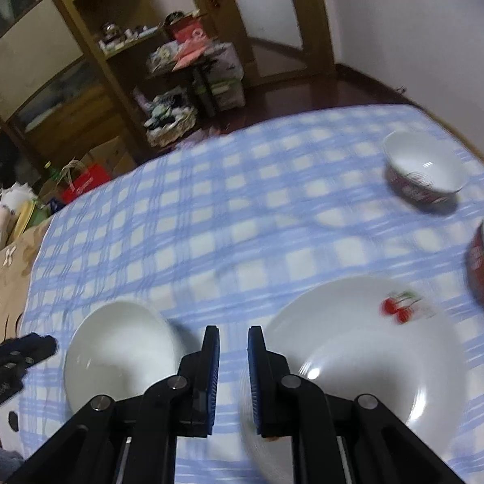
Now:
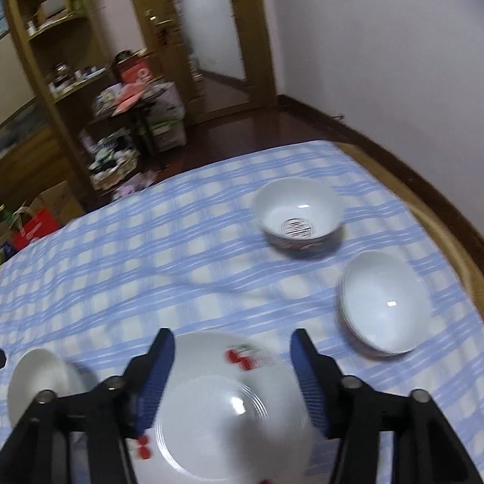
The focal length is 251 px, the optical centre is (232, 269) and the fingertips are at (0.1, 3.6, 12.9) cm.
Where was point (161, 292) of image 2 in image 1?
[288, 233]
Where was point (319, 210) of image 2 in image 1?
[440, 167]
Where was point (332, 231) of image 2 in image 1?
[459, 189]
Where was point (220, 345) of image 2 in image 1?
[375, 294]
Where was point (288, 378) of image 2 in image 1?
[449, 330]
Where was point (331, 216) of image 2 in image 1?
[454, 176]
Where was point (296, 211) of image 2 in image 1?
[417, 165]
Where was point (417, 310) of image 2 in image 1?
out of view
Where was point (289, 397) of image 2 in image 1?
[446, 351]
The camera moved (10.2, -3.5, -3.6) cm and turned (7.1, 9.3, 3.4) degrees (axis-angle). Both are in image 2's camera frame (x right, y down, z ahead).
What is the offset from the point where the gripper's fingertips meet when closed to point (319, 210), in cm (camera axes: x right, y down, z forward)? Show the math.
Match in image 1: (440, 167)
Lens distortion: too large to triangulate
Depth by eye ≈ 31.5 cm
Right of the camera ≈ 11.5 cm
Down from the camera ≈ -7.9 cm
Offset = (right, down, depth) - fingertips = (11.5, -7.9, 31.5) - (0.1, 3.6, 12.9) = (11.4, -11.5, 18.6) cm
Between the fingers? no
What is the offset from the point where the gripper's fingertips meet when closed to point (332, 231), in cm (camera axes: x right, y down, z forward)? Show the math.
Match in image 1: (459, 189)
Lens distortion: too large to triangulate
Depth by eye ≈ 25.9 cm
Right of the camera ≈ 11.0 cm
Down from the camera ≈ -4.2 cm
Offset = (right, down, depth) - fingertips = (11.0, -4.2, 25.9) - (0.1, 3.6, 12.9) = (10.9, -7.8, 13.0) cm
Between the fingers? no
